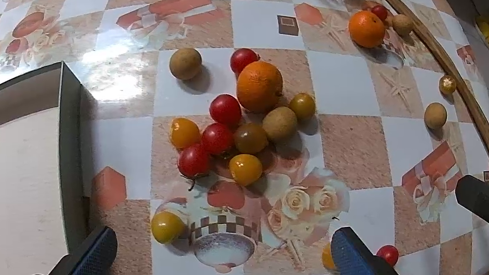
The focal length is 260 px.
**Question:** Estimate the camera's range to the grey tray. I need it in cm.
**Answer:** 17 cm

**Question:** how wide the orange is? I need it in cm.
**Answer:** 3 cm

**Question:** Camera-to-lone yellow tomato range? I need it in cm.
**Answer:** 16 cm

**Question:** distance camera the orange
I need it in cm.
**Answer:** 17 cm

